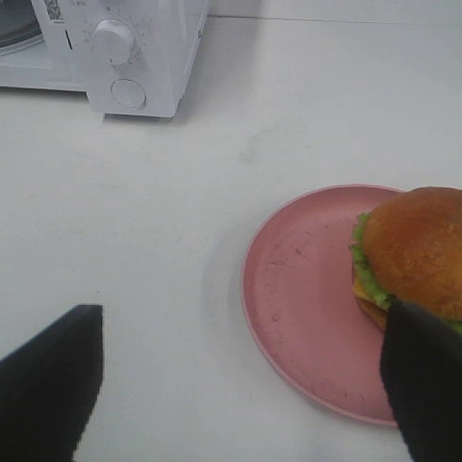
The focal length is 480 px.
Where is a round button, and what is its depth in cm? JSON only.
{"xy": [114, 43], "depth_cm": 43.8}
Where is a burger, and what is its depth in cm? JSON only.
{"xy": [437, 249], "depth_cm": 30.0}
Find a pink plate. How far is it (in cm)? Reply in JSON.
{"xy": [319, 341], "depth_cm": 36.6}
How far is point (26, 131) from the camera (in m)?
0.535
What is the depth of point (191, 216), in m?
0.454
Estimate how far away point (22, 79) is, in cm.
50.6
